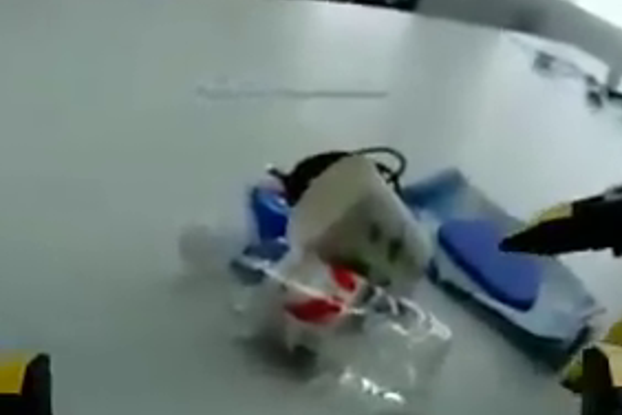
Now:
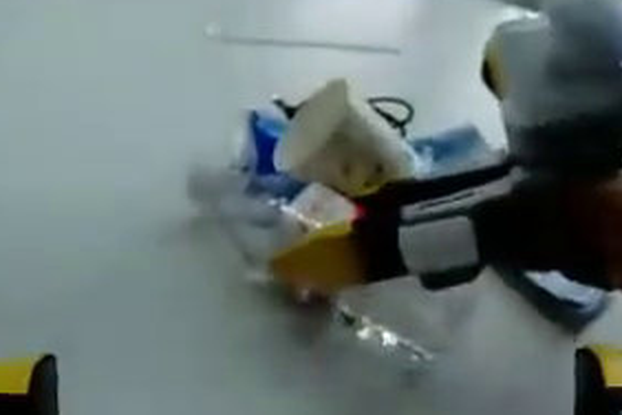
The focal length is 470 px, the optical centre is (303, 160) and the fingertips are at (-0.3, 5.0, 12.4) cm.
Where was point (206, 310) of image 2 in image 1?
[201, 357]
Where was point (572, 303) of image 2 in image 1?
[552, 339]
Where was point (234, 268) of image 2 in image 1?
[225, 320]
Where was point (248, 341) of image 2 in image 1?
[242, 384]
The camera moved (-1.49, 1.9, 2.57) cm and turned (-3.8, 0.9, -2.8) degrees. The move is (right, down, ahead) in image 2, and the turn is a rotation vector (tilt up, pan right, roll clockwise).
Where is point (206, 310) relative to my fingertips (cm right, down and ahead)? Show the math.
Same point in image 1: (201, 357)
Lens distortion: too large to triangulate
Depth by eye ≈ 23.6 cm
Right of the camera ≈ -5.2 cm
Down from the camera ≈ 7.9 cm
From the fingertips = (right, down, depth) - fingertips = (-5.2, 7.9, 23.6) - (-0.3, 5.0, 12.4) = (-4.9, 2.9, 11.2) cm
Would the fingertips close on that exact spot? no
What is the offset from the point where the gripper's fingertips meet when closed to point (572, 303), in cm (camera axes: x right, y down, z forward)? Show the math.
Same point in image 1: (552, 339)
Lens distortion: too large to triangulate
Depth by eye ≈ 27.6 cm
Right of the camera ≈ 18.6 cm
Down from the camera ≈ 9.9 cm
From the fingertips = (right, down, depth) - fingertips = (18.6, 9.9, 27.6) - (-0.3, 5.0, 12.4) = (18.9, 4.9, 15.2) cm
Would the fingertips close on that exact spot? no
